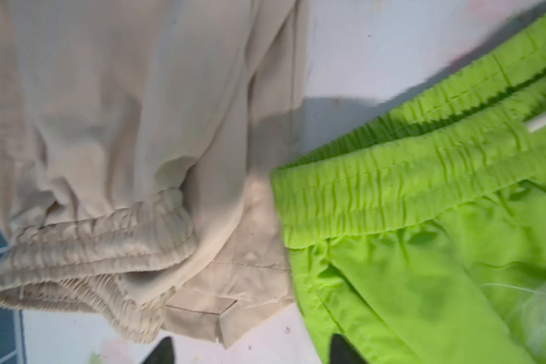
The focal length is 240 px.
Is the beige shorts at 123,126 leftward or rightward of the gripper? left
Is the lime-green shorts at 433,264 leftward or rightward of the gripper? right
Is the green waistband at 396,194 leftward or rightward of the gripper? right
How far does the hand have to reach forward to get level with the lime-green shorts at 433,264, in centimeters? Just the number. 5.6
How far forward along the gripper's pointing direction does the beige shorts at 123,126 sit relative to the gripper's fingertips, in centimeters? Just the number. 11.6
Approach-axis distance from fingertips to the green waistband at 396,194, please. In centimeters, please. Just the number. 7.1
